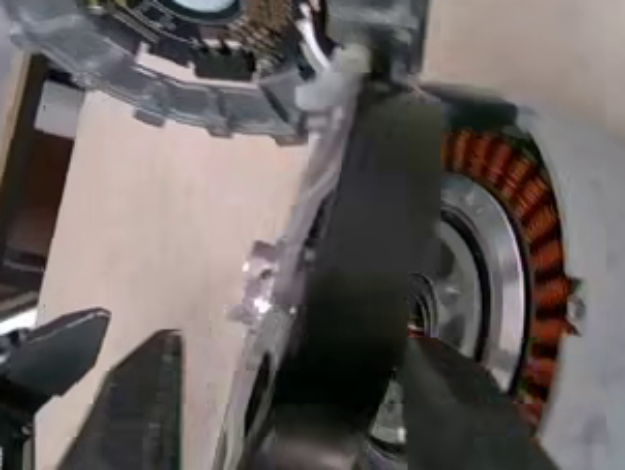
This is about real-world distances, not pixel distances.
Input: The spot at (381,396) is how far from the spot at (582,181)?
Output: 53 millimetres
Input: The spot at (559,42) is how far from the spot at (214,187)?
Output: 199 millimetres
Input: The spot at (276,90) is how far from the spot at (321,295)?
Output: 91 millimetres
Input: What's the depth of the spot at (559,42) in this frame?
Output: 172 millimetres
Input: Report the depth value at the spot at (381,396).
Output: 94 millimetres
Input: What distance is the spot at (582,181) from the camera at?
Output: 128 millimetres
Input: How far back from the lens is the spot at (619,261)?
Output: 123 millimetres
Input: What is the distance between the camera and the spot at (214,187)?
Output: 348 millimetres
